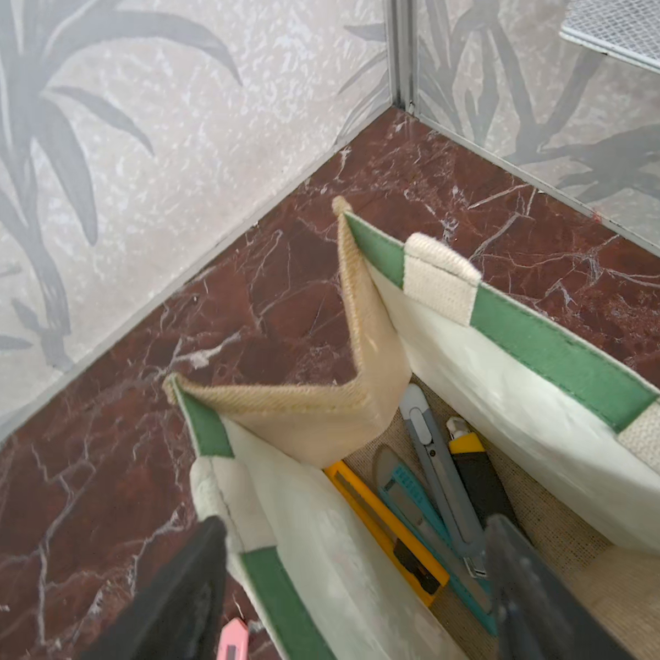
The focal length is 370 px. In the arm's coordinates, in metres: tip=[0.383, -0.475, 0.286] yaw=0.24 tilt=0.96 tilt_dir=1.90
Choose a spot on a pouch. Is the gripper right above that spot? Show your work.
Pouch: at (565, 361)
Spot straight below the gripper: (398, 537)
Offset right in the image ≈ 0.081 m
Offset up in the image ≈ 0.061 m
Image right, in the arm's axes = (cos(yaw), sin(yaw)) = (cos(0.24), sin(0.24)) = (0.971, 0.238)
Image up, in the arm's axes = (-sin(yaw), cos(yaw)) = (-0.238, 0.971)
Move = offset right × image right + offset up × image up = 0.081 × (0.971, 0.238) + 0.061 × (-0.238, 0.971) = (0.064, 0.079) m
Goal = tip + move = (0.383, -0.475) + (0.064, 0.079) = (0.447, -0.396) m
Distance to move = √(0.064² + 0.079²) = 0.102 m
Lined up (within 0.02 m)? 0.102 ≥ 0.02, so no
